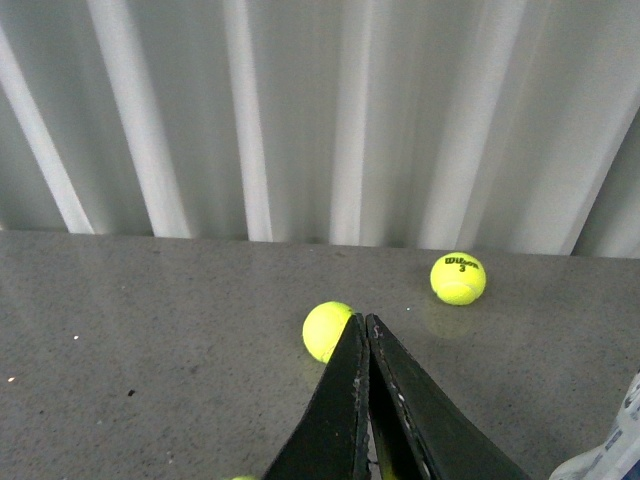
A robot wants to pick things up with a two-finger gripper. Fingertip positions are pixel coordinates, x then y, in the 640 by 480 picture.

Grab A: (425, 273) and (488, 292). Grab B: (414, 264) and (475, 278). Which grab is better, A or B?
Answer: A

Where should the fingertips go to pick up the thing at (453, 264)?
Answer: [[422, 272], [491, 292]]

